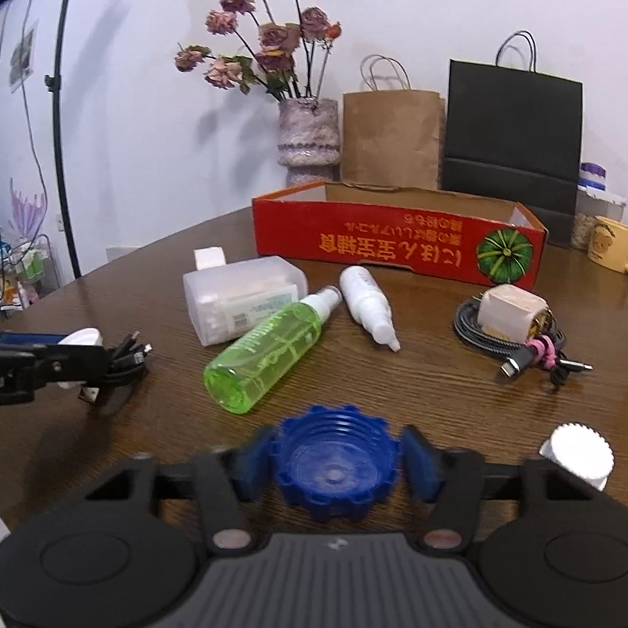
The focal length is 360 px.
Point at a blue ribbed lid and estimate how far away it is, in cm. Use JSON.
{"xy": [334, 456], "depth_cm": 13.2}
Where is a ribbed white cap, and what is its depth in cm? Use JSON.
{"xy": [578, 448], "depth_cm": 13.9}
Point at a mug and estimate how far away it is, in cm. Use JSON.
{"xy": [618, 247], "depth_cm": 43.9}
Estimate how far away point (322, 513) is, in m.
0.111
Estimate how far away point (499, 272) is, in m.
0.336
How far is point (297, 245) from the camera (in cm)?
39.8
